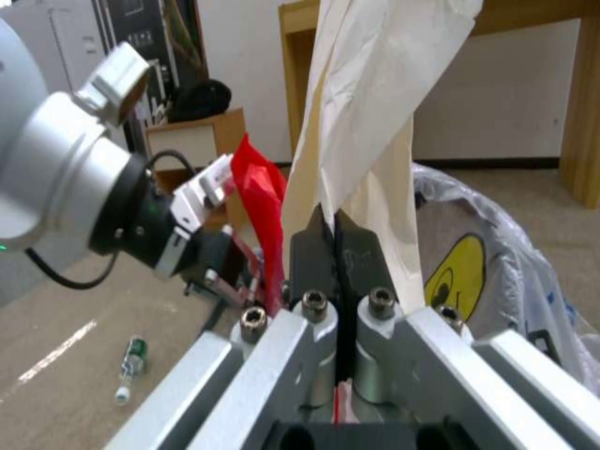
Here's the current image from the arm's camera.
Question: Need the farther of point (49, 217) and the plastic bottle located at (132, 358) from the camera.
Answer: the plastic bottle located at (132, 358)

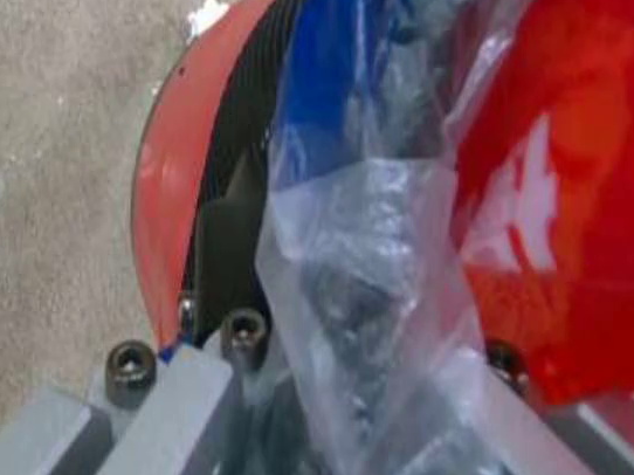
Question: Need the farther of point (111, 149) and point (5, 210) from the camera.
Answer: point (111, 149)

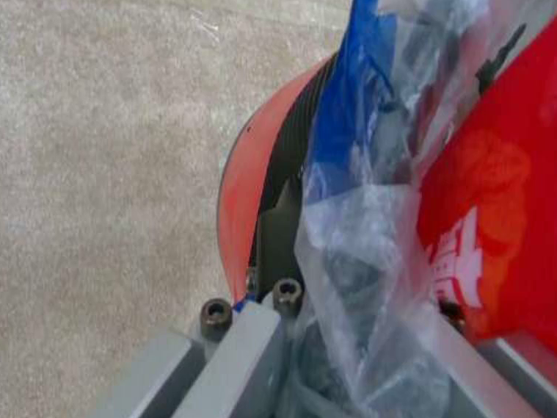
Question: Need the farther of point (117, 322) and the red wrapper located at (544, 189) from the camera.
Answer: point (117, 322)

